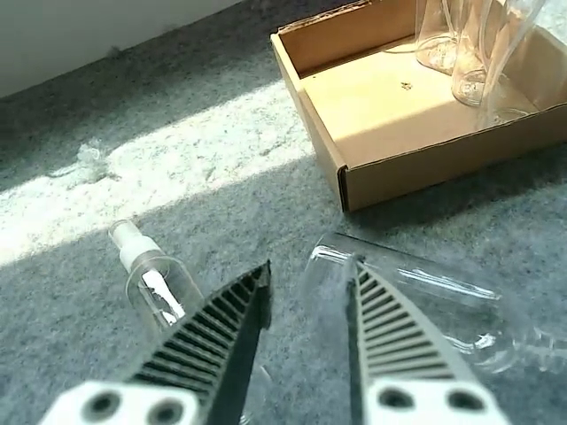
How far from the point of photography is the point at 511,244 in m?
0.213

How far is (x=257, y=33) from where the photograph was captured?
386mm

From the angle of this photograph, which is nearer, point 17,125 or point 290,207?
point 290,207

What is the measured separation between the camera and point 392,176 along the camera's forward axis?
0.224m

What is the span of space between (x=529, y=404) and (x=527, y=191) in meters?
0.115

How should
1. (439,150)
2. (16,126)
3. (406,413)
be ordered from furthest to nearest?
(16,126), (439,150), (406,413)

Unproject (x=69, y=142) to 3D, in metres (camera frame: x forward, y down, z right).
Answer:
(0.347, -0.060, -0.185)

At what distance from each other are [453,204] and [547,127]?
0.065 m

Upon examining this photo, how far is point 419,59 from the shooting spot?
0.310 meters

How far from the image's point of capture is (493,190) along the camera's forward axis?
0.234 m

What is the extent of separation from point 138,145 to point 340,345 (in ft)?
0.744

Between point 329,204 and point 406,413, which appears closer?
point 406,413

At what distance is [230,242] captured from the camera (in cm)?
25.2

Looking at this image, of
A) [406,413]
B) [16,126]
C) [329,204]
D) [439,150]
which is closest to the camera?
[406,413]

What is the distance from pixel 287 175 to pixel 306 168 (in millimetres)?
14

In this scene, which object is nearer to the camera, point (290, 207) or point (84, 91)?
point (290, 207)

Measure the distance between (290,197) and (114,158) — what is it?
15.6cm

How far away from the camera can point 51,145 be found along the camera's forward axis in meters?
0.350

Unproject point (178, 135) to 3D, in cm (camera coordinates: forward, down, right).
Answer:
(32.3, -6.1, -8.4)

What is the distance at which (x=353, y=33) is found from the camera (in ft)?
1.044

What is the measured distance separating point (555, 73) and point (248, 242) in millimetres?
210

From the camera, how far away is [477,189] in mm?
237

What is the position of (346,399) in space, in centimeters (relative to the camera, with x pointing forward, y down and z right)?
(18.7, 8.8, 3.0)
